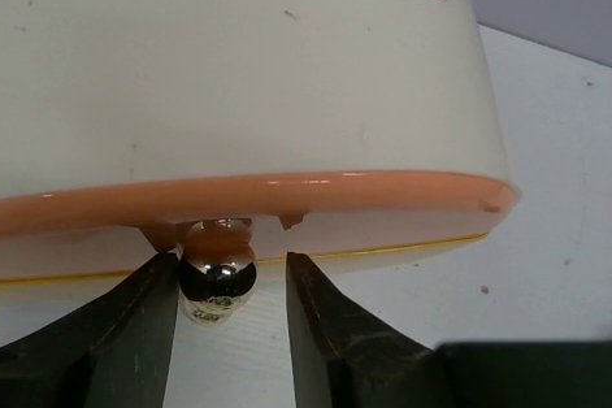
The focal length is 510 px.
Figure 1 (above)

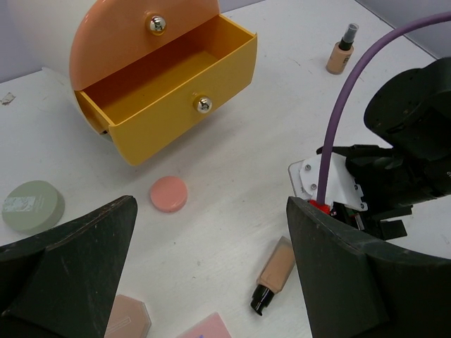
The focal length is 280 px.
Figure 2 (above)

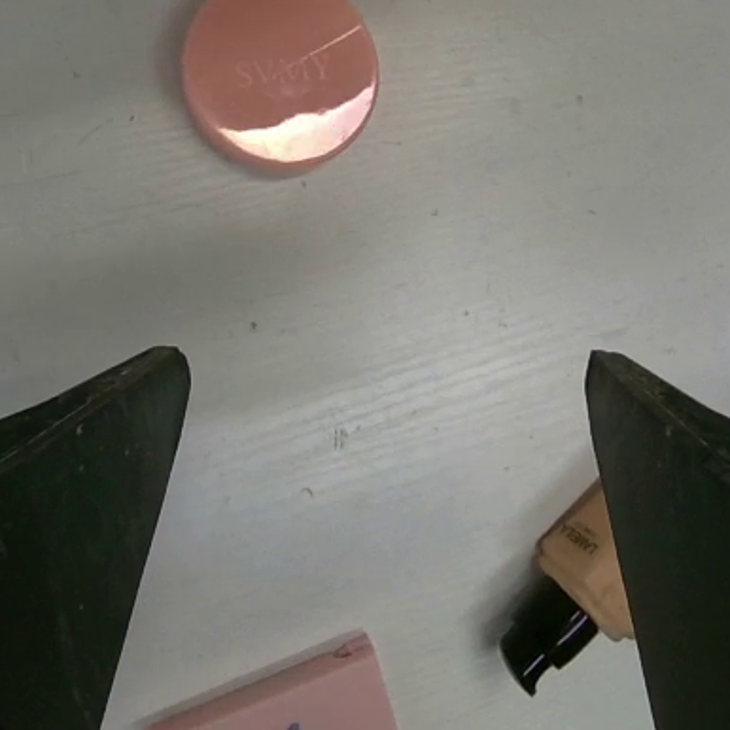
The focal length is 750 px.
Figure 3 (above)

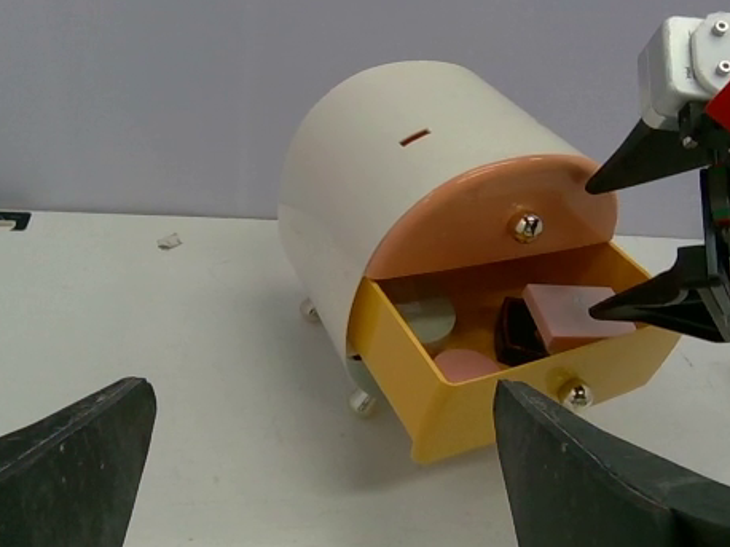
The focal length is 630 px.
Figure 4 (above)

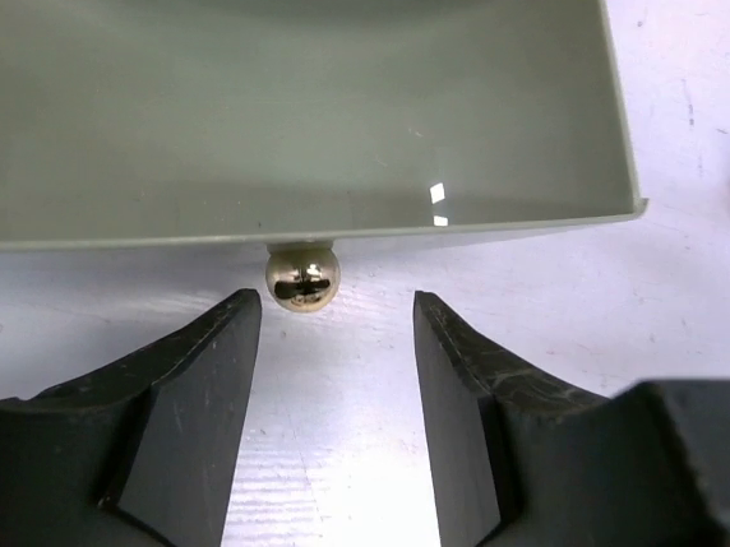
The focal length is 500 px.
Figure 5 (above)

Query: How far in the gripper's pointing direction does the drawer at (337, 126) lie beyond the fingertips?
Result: 9.7 centimetres
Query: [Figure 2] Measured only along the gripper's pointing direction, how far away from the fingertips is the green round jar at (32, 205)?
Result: 12.6 centimetres
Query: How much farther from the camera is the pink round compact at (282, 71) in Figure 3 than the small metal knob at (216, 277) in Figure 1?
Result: 6.5 centimetres
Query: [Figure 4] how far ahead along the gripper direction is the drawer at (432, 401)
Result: 12.1 centimetres
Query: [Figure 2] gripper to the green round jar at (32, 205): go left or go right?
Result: left
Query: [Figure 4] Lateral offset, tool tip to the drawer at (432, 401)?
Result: 5.8 centimetres to the right
